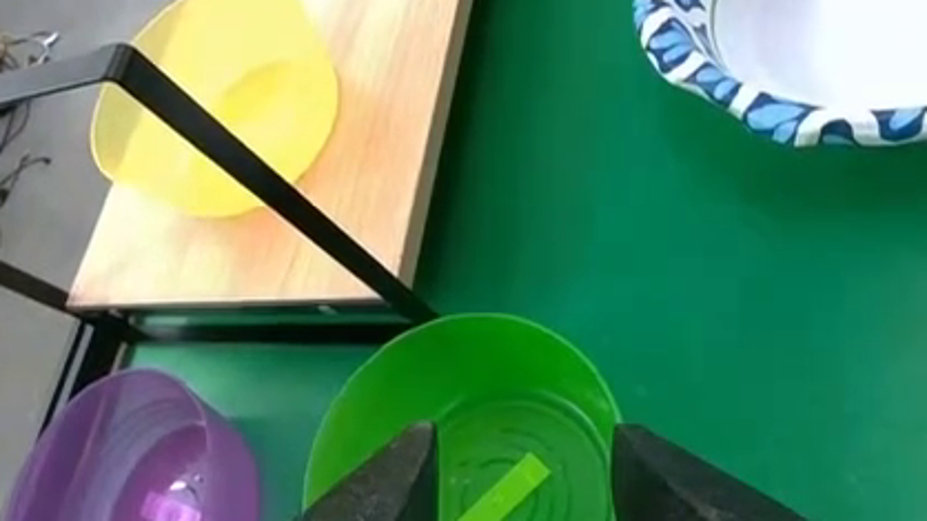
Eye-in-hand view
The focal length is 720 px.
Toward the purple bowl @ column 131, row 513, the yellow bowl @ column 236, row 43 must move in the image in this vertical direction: down.
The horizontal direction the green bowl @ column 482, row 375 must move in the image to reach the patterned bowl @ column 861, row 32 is right.
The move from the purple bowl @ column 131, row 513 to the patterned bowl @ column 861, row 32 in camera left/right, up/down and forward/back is 320 mm to the right, 208 mm up and 63 mm back.
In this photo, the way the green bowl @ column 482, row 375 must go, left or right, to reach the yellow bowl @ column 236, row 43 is left.
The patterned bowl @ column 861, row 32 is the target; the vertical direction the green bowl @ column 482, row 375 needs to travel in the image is up.
